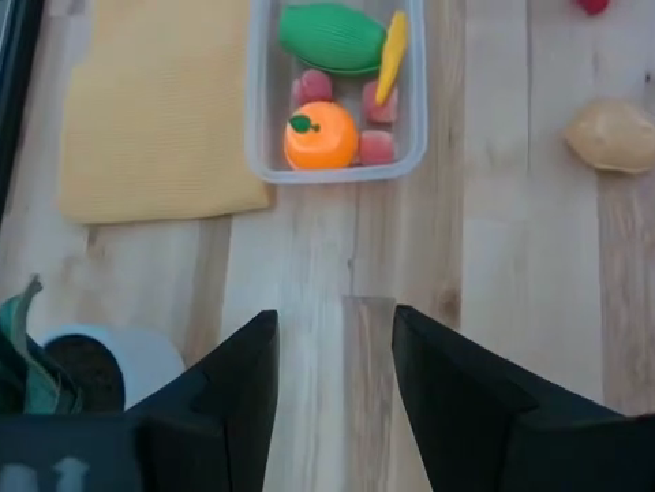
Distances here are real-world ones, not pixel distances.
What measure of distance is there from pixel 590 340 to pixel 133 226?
1.152 ft

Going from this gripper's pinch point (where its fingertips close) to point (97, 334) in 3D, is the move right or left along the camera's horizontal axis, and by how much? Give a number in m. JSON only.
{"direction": "left", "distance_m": 0.149}

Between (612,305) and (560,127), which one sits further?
(560,127)

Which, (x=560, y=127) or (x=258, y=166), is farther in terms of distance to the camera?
(x=560, y=127)

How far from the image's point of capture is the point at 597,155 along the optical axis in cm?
29.9

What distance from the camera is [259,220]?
1.144 ft

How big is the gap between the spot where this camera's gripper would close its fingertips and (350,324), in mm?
218

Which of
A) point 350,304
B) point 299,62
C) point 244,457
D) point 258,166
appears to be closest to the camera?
point 244,457

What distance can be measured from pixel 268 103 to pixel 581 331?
10.55 inches

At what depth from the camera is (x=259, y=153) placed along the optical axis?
1.011 ft

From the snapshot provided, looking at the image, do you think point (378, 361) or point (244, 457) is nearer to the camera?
point (244, 457)

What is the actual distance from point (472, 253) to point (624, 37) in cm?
19.2

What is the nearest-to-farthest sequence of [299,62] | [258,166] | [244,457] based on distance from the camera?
[244,457], [258,166], [299,62]

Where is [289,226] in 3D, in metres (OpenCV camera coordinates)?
(-0.030, -0.015, 0.344)

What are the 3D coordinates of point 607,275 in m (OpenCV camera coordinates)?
(0.185, 0.020, 0.307)

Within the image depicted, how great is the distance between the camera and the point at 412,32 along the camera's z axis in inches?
12.04

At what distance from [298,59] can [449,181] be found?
0.512ft

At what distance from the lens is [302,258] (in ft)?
1.109

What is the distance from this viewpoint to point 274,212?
0.348 meters

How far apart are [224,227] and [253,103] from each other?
100mm

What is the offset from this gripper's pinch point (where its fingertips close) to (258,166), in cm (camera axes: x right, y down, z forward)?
(-4.9, -7.5, 19.1)

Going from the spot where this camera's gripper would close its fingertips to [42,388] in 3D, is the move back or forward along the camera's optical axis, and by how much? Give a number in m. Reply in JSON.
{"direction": "forward", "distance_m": 0.065}

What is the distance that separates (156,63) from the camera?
1.153 ft

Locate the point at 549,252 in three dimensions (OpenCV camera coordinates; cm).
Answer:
(15.1, 0.4, 31.5)

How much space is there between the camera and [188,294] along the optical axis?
34.5 cm

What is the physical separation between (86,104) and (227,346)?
1.171 ft

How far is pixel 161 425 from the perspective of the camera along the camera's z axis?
38 mm
